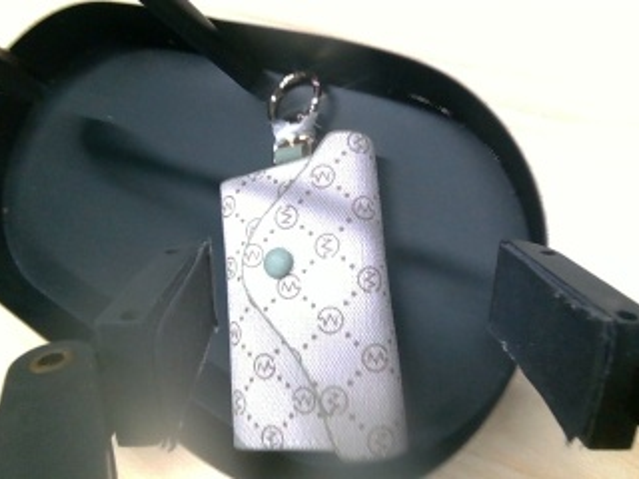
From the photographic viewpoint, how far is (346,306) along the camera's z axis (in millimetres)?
139

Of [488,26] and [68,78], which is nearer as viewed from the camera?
[488,26]

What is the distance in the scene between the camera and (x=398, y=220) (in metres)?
0.161

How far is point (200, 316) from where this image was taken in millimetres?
91

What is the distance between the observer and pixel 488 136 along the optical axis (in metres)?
0.149

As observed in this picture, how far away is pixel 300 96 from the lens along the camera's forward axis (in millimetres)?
187

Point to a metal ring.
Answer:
(292, 92)

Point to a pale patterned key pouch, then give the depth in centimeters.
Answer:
[312,300], 14.2 centimeters

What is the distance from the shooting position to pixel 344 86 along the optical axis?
0.587 feet

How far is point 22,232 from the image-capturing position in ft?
0.800

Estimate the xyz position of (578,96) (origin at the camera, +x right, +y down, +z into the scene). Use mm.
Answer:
(89, -49, 150)

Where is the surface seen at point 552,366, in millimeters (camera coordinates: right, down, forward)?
(43, 23, 80)

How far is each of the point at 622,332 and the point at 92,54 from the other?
28.1 cm

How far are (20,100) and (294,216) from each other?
209mm

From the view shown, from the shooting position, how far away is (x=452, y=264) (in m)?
0.152

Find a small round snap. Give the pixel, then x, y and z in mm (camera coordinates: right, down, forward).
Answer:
[278,262], at (-14, 8, 146)

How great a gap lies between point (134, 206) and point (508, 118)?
17.2cm

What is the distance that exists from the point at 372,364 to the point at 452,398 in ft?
0.110

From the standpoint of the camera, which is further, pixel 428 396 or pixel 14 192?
pixel 14 192

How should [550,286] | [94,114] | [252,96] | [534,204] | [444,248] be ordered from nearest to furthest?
[550,286], [534,204], [444,248], [252,96], [94,114]
